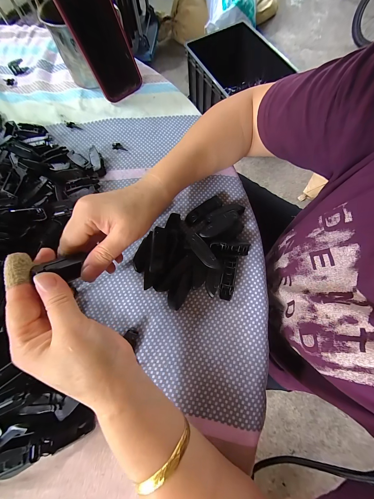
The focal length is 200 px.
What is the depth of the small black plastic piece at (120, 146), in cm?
32.5
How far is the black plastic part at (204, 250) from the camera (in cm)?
23.3
